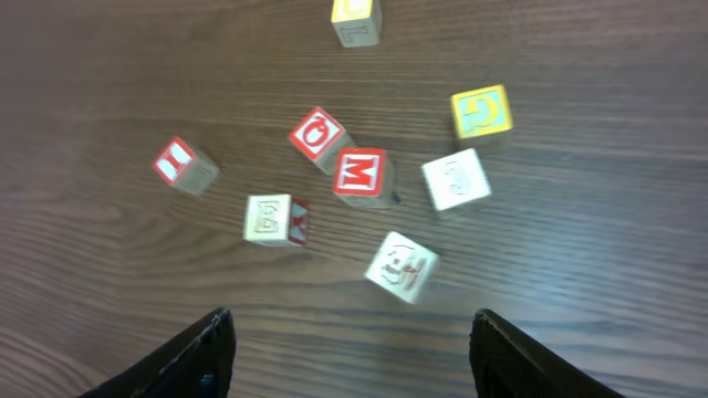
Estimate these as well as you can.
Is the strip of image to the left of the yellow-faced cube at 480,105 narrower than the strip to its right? no
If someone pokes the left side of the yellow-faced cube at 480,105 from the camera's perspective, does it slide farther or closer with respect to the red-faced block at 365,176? farther
